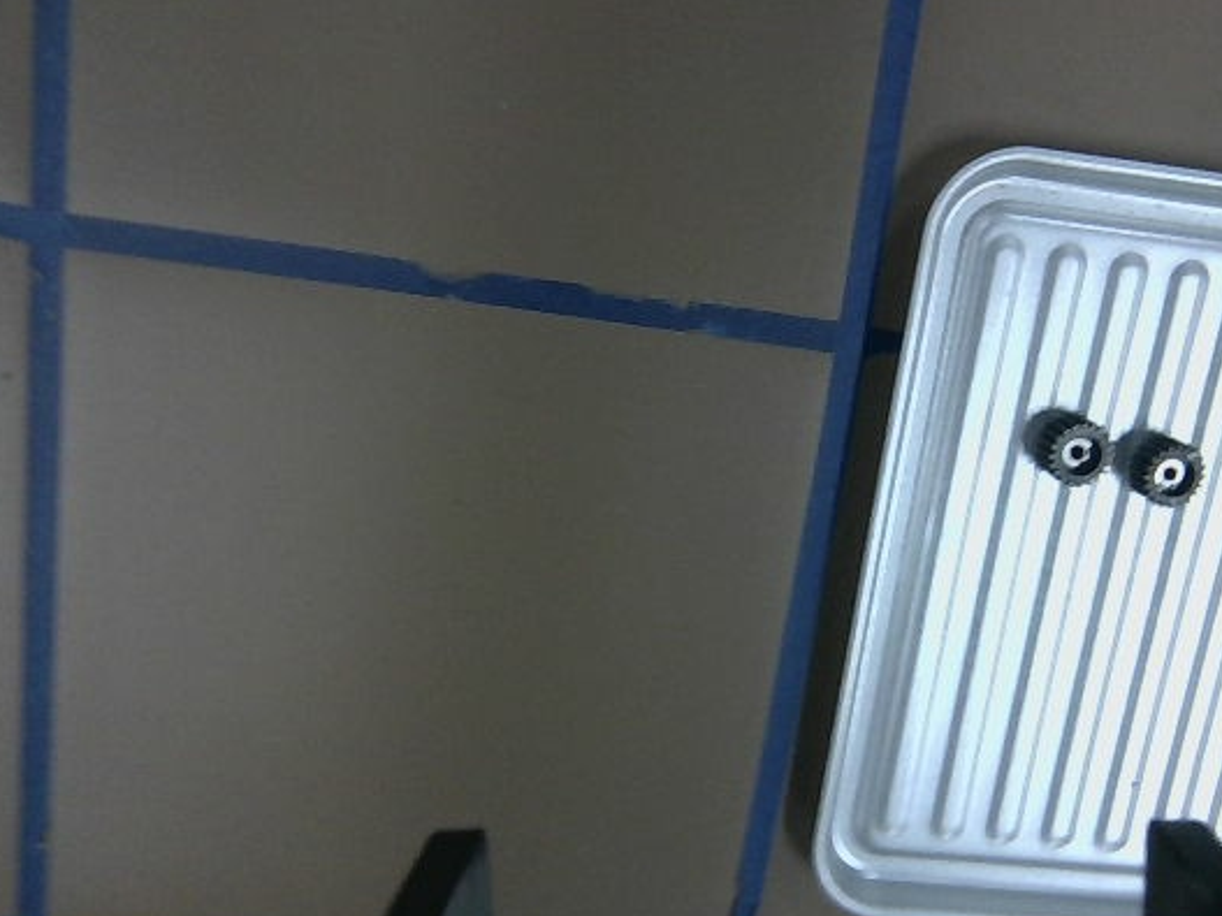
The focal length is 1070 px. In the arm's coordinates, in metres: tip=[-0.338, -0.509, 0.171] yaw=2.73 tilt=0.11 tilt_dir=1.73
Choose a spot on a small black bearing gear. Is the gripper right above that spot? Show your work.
Small black bearing gear: pixel (1067, 444)
Where the gripper would land: (733, 533)
Gap right in the picture: about 0.104 m
Gap up in the picture: about 0.029 m
Picture right, in the arm's axes = (cos(yaw), sin(yaw)) = (cos(2.73), sin(2.73)) = (-0.916, 0.400)
Picture up, in the arm's axes = (-sin(yaw), cos(yaw)) = (-0.400, -0.916)
Move = gap right * picture right + gap up * picture up = 0.104 * (-0.916, 0.400) + 0.029 * (-0.400, -0.916) = (-0.107, 0.015) m
New position = tip + move = (-0.338, -0.509) + (-0.107, 0.015) = (-0.445, -0.494) m
Length of the move = sqrt((-0.107)^2 + 0.015^2) = 0.108 m
Lined up (within 0.02 m)? 0.108 >= 0.02, so no
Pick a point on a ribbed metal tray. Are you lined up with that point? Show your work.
Ribbed metal tray: pixel (1088, 659)
Where the gripper would land: (733, 533)
Gap right in the picture: about 0.119 m
Gap up in the picture: about -0.048 m
Picture right, in the arm's axes = (cos(yaw), sin(yaw)) = (cos(2.73), sin(2.73)) = (-0.916, 0.400)
Picture up, in the arm's axes = (-sin(yaw), cos(yaw)) = (-0.400, -0.916)
Move = gap right * picture right + gap up * picture up = 0.119 * (-0.916, 0.400) + (-0.048) * (-0.400, -0.916) = (-0.090, 0.092) m
New position = tip + move = (-0.338, -0.509) + (-0.090, 0.092) = (-0.428, -0.417) m
Length of the move = sqrt((-0.090)^2 + 0.092^2) = 0.129 m
Lined up (within 0.02 m)? 0.129 >= 0.02, so no
